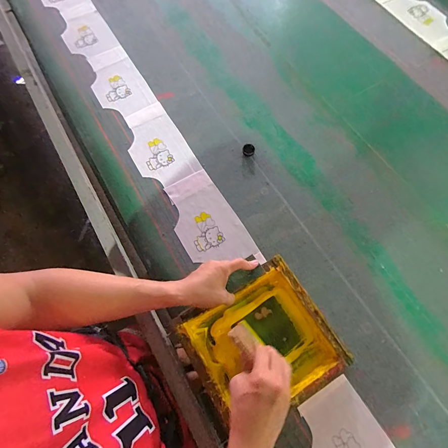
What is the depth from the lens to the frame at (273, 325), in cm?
54.1
